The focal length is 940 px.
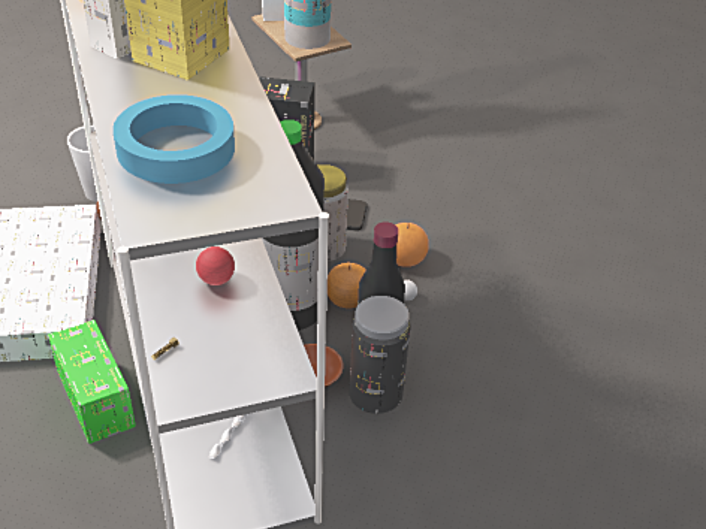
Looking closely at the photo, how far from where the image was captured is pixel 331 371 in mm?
1270

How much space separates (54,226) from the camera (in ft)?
4.61

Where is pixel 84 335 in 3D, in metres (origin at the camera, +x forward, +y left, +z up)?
(1.210, 0.341, -0.091)

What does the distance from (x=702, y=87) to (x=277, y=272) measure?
1.08m

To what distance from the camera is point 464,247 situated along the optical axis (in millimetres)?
1484

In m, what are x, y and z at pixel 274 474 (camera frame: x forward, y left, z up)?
(1.133, 0.095, -0.253)

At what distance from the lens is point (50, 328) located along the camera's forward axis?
1.25 m

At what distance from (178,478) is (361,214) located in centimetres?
56.8

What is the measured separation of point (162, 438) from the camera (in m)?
1.17

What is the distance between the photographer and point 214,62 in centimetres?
97.9

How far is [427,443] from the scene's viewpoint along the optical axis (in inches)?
46.90

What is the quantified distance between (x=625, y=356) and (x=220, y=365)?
63.1 cm

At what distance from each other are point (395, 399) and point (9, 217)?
2.120 ft

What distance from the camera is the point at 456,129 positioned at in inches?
68.36

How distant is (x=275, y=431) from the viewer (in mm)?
1182

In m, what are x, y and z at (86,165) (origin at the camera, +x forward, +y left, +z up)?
(1.479, 0.412, 0.153)
